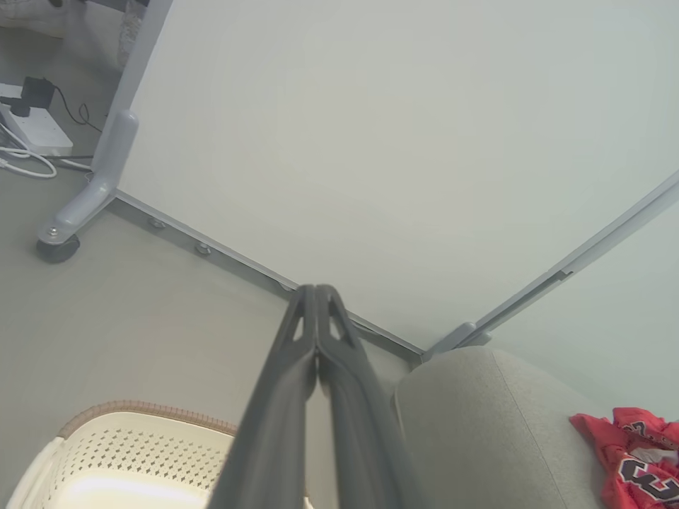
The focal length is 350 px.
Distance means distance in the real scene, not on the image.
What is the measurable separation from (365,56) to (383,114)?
0.096m

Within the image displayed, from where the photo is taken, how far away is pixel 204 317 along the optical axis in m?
0.656

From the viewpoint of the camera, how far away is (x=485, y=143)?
628mm

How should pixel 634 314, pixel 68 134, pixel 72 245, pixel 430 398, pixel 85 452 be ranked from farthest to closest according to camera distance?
1. pixel 634 314
2. pixel 68 134
3. pixel 430 398
4. pixel 72 245
5. pixel 85 452

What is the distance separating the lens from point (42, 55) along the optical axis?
91.3 cm

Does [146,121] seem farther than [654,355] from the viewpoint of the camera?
No

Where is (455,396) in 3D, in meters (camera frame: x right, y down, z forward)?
(0.197, 0.242, 0.602)

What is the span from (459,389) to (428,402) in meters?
0.066

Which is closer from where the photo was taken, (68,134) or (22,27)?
(68,134)

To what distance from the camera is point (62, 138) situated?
71.6 centimetres

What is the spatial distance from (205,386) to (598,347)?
1043 millimetres

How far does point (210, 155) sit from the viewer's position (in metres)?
0.614

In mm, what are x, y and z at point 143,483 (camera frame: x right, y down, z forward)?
(-247, 290, 415)

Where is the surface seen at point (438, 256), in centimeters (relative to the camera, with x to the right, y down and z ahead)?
(22.3, 0.6, 79.8)

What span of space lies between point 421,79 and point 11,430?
0.740 metres

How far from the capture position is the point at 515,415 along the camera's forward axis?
0.532m

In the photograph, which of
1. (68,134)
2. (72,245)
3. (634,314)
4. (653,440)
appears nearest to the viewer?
(653,440)

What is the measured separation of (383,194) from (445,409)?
0.406 meters

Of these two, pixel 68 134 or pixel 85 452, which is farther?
pixel 68 134

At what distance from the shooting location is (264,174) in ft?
2.114

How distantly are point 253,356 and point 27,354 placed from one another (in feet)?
1.158

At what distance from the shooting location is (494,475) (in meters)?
0.489

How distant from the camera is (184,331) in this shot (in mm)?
610
